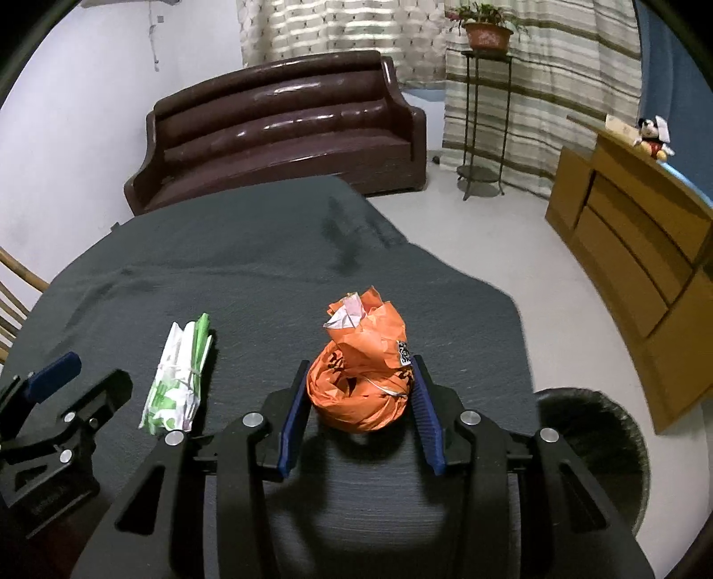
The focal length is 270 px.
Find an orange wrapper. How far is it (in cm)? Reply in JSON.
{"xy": [360, 381], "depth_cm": 9.8}
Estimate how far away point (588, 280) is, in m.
0.951
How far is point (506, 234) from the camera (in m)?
1.222
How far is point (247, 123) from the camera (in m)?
1.484
